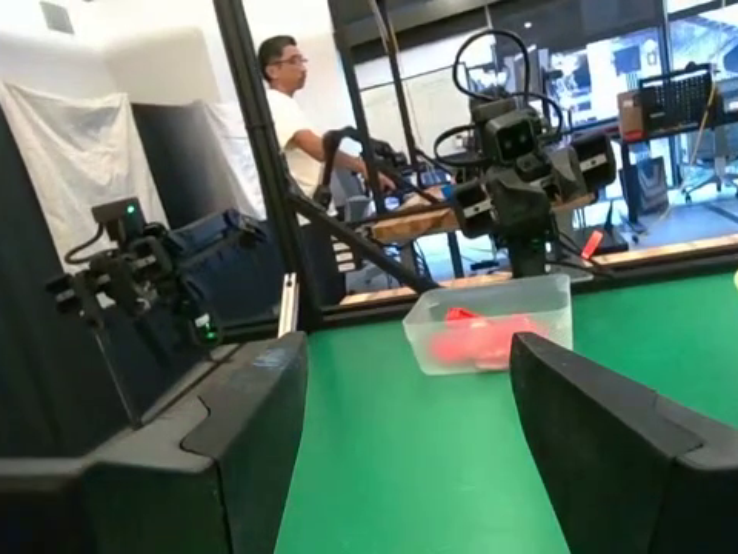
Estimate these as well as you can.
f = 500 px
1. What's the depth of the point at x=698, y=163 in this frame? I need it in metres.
approx. 3.728 m
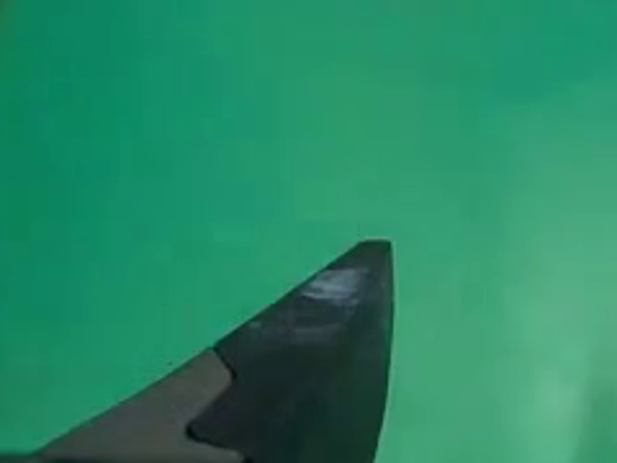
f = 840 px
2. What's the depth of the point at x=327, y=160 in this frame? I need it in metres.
approx. 0.268 m
